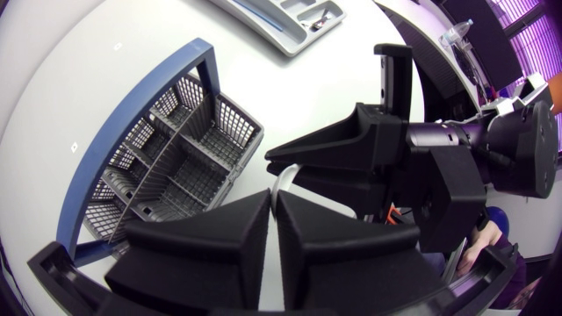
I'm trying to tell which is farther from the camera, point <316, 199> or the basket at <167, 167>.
Point <316, 199>.

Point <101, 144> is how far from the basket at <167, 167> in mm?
About 142 mm.

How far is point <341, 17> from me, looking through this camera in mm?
About 439 mm.

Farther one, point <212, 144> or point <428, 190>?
Point <212, 144>.

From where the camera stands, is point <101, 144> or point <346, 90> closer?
Point <101, 144>.

